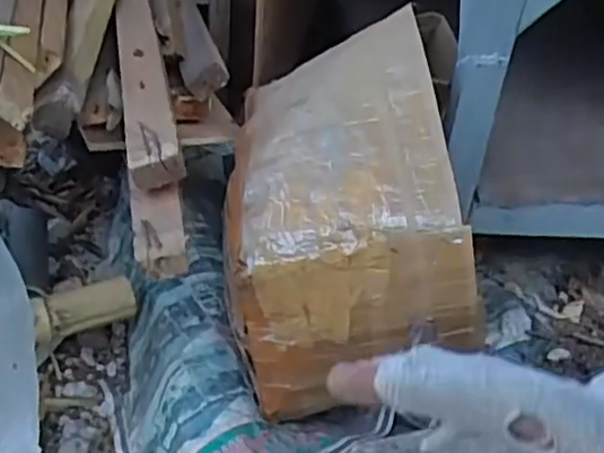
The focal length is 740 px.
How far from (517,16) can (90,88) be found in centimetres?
57.7

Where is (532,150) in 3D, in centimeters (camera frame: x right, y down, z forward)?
(35.4, -11.6, 117.0)

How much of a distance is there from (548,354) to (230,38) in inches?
32.68

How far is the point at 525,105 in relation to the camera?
4.050 feet

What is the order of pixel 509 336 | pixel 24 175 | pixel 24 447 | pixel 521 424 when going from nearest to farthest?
pixel 521 424 < pixel 24 447 < pixel 509 336 < pixel 24 175

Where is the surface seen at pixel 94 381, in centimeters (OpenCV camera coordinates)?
(-33.1, 24.7, 116.7)

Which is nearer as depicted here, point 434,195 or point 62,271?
point 434,195

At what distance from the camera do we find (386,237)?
878 millimetres

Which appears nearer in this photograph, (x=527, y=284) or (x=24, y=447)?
(x=24, y=447)

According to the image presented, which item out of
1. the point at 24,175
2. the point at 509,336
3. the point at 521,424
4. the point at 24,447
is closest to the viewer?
the point at 521,424

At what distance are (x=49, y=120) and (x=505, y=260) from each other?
0.873 meters

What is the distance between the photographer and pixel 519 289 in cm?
139.0

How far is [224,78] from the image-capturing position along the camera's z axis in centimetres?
105.4

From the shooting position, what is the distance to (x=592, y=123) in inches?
50.59

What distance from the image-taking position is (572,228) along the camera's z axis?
1174 millimetres

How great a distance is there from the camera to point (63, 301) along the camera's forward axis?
1.061 metres

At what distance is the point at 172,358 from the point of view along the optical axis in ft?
3.460

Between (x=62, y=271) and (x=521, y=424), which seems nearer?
(x=521, y=424)

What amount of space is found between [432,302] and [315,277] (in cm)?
14.7

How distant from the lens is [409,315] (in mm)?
899

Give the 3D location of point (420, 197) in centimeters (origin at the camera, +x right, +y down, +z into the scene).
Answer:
(14.0, -3.5, 89.1)

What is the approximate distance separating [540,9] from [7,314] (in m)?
0.718

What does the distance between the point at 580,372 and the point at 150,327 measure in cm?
70.9
